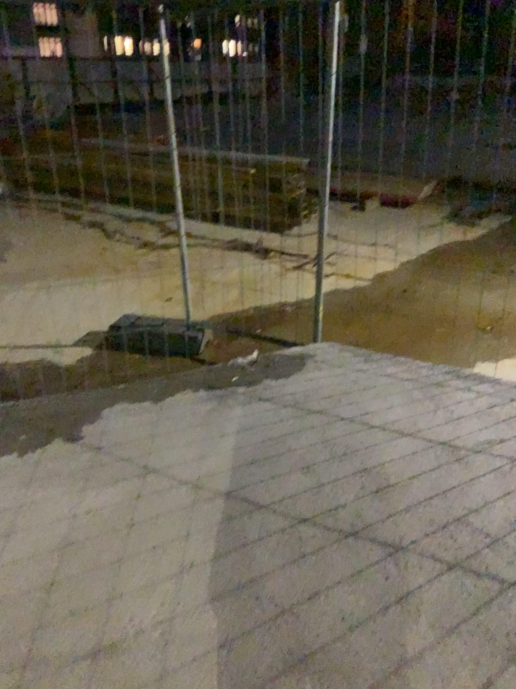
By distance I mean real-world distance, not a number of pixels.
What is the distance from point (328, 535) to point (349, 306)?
263cm

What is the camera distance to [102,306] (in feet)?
14.0

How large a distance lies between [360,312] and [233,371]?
1.59 meters

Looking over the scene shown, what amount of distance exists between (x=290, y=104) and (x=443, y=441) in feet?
5.63

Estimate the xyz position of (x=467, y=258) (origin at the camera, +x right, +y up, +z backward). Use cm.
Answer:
(102, 38, -275)

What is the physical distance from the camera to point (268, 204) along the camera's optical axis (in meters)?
3.06

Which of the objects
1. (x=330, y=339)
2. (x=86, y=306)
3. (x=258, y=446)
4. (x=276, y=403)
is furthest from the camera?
(x=86, y=306)

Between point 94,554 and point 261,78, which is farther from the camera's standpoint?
point 261,78

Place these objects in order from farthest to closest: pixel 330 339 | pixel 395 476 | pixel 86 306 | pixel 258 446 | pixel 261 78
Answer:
1. pixel 86 306
2. pixel 330 339
3. pixel 261 78
4. pixel 258 446
5. pixel 395 476

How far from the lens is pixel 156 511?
2047 mm

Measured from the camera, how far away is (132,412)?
268 cm

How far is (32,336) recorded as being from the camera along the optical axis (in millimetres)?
3965

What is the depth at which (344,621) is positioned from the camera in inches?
61.6

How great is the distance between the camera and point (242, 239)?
319 centimetres

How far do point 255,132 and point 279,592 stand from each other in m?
2.24

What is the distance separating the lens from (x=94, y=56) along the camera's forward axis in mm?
2408

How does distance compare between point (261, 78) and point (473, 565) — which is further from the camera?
point (261, 78)

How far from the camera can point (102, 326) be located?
4113 mm

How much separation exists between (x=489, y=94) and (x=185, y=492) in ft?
6.69

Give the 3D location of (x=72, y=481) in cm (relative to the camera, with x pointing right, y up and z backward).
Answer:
(-72, -57, -224)

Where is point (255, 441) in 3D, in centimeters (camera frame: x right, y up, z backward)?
(-1, -44, -239)

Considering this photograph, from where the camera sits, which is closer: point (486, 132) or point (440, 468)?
point (440, 468)

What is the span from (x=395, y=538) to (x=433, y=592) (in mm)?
224
